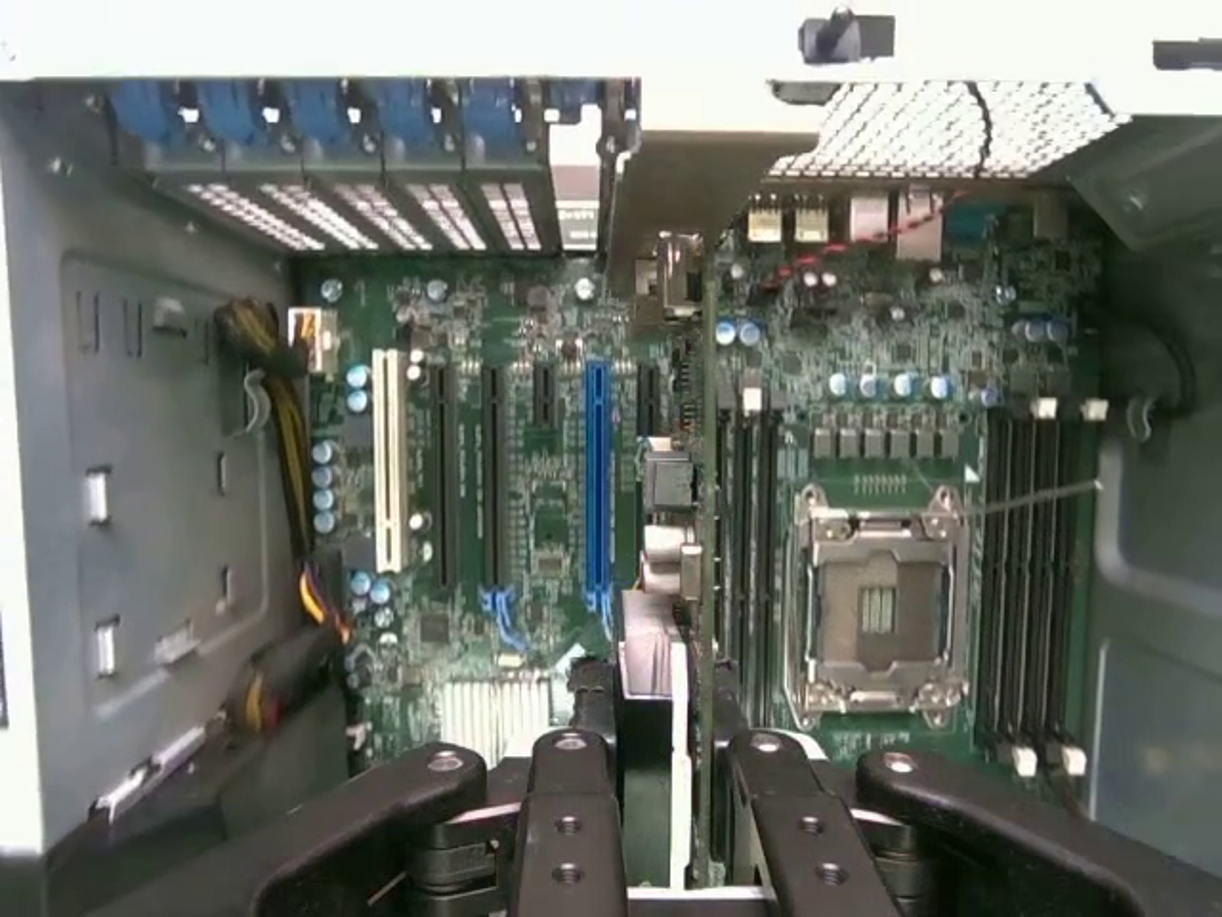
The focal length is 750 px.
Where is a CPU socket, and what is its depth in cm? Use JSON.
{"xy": [875, 597], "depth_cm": 30.8}
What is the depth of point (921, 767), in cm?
10.1
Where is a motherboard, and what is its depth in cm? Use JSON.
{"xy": [905, 390], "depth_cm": 29.7}
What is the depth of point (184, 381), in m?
0.22
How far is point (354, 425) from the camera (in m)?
0.30
